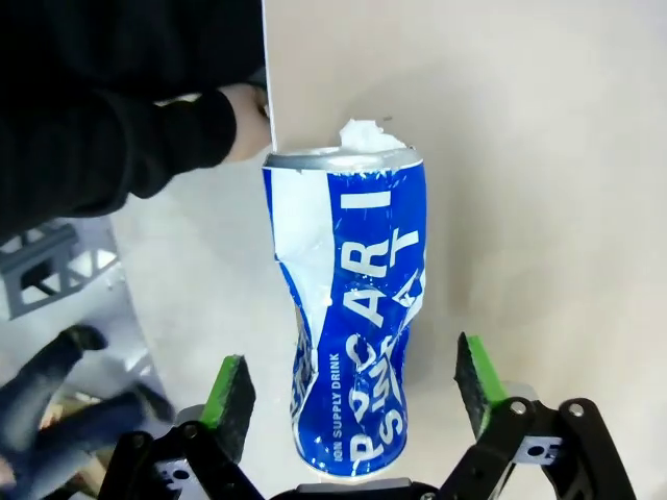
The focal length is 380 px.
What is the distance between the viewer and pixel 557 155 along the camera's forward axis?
0.123 m

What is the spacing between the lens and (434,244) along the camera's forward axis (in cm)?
14.6

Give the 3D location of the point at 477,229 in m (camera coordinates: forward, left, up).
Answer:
(0.140, -0.056, 0.010)

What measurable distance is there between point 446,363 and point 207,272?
3.920 ft

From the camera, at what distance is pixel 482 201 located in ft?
0.447

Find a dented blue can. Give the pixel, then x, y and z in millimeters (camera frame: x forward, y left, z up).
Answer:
[355,314], at (118, -7, -18)

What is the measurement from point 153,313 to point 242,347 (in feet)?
1.332

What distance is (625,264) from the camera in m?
0.129

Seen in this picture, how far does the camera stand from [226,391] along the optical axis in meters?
0.115

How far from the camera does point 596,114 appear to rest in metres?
0.113

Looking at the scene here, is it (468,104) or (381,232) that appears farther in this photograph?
(468,104)

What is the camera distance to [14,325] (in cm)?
177.7

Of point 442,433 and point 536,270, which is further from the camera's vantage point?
point 442,433

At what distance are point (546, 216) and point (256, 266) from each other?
1119 millimetres

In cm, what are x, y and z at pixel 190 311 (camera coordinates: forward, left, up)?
(133.6, 54.2, -21.1)

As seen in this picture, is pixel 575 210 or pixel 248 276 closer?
pixel 575 210

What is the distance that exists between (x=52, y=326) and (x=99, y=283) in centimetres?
62.6

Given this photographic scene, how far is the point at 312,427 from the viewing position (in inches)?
5.19
